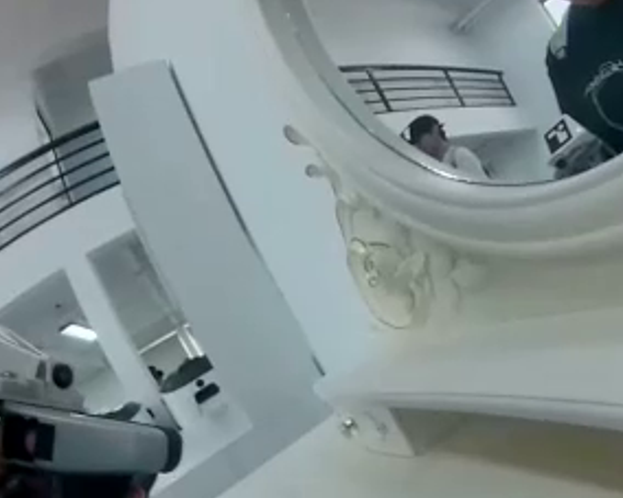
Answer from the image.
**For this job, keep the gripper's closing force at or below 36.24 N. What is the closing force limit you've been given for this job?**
36.24 N

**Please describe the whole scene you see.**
The view is tilted, with a cream-coloured mirror frame and carved decoration on the right above pale ledges. The mirror reflects a dark-haired person, part of someone in dark clothing and a black railing. On the left are white walls, another dark railing, openings into a lit space and part of a grey and black device at the lower edge.

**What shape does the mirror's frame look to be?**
Curved, like an oval or circle

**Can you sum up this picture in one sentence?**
It's a tilted view of an ornate cream-white piece of furniture with a mirror, in a bright white room with dark railings higher up.

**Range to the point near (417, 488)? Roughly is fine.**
23 cm from the camera.

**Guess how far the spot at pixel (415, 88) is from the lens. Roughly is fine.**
Roughly 466 cm.

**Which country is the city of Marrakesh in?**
Morocco

